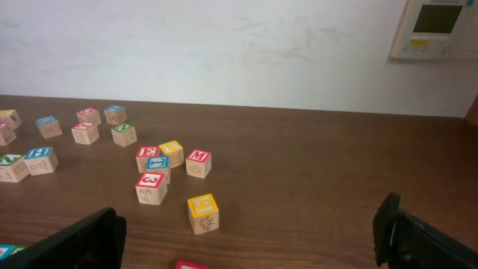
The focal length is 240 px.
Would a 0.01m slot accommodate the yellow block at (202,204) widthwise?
no
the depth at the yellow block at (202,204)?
about 0.288m
